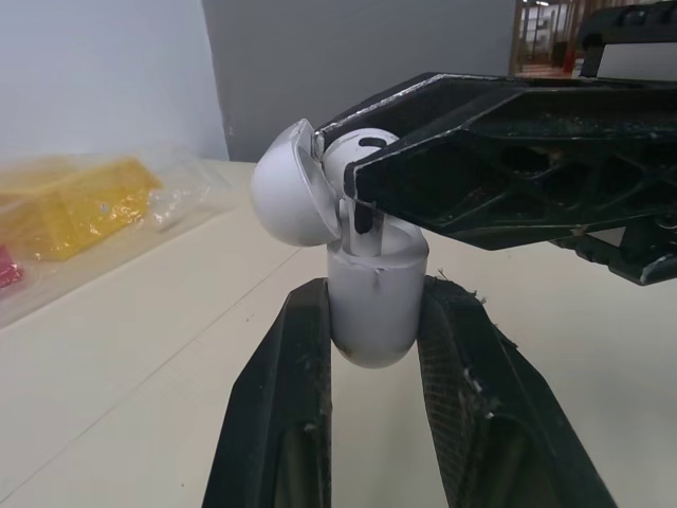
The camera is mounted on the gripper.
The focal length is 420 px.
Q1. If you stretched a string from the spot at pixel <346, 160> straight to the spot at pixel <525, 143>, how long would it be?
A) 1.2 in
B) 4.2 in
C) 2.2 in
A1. A)

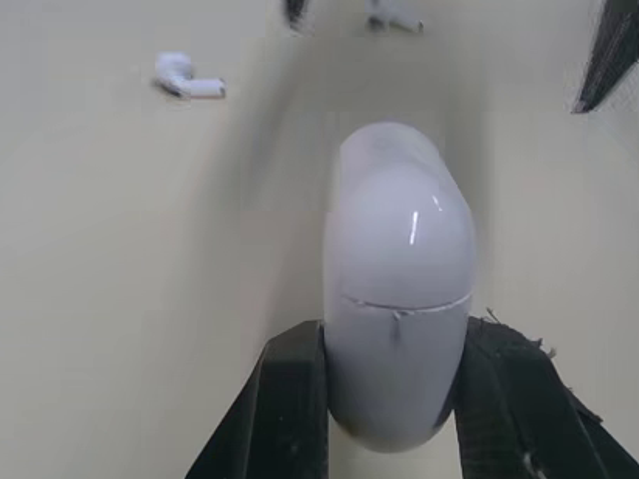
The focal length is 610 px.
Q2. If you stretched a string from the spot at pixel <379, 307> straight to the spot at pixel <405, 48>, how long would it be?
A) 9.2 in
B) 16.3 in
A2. A)

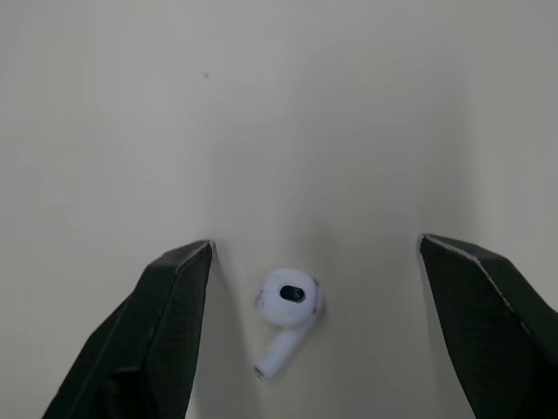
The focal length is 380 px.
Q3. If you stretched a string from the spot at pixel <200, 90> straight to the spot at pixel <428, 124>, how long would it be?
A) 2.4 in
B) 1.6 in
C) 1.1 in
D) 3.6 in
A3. A)

